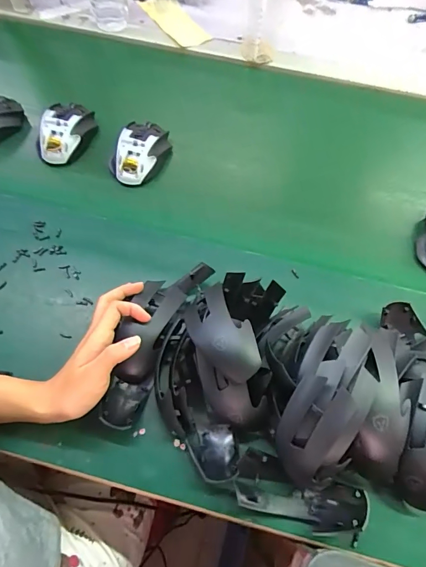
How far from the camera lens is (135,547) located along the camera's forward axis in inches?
20.27

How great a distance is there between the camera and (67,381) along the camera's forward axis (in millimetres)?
350

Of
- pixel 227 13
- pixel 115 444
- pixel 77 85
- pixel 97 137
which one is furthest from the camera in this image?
pixel 227 13

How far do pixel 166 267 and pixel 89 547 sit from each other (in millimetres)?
369

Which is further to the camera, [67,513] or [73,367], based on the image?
[67,513]

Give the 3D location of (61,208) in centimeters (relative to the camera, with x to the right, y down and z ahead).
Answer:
(-21.1, -10.5, 52.8)

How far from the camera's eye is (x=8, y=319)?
1.450 feet

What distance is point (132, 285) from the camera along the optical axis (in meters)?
0.424

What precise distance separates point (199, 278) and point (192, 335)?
4.10 inches

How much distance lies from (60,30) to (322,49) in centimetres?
50.9

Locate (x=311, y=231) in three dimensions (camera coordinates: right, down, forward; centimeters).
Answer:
(14.4, -7.5, 55.0)

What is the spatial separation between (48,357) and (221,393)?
20.5cm

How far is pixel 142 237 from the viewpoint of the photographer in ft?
1.697

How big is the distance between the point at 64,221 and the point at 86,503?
1.236 feet

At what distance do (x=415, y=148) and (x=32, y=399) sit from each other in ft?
2.201

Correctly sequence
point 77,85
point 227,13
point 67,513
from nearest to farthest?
point 67,513, point 77,85, point 227,13

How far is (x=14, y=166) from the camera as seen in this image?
57.0 centimetres

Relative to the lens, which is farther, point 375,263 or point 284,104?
point 284,104

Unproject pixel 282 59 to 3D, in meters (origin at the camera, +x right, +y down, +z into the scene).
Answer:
(0.130, -0.417, 0.706)

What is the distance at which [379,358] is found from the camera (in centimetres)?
35.8

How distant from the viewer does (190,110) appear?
0.652 m

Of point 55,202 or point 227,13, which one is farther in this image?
point 227,13

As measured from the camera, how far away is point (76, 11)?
0.737m
